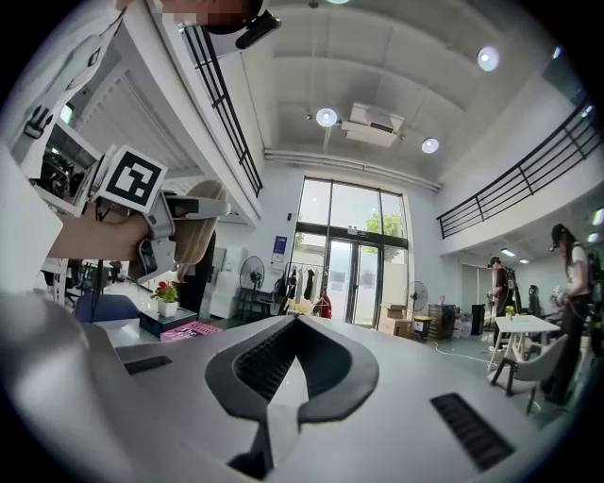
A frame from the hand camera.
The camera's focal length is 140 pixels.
If you measured from the camera, would point (423,266) or point (375,206) be closer?
Point (423,266)
If you measured from the camera, would point (301,149) or point (180,322) be closer?
Point (180,322)
If you measured from the camera, would point (294,148) or point (239,133) be closer?
Point (239,133)
Find the distance between point (376,146) and the camera.
3.25 m
In the actual world, point (294,148) is how far from point (375,206)?
2.74 m
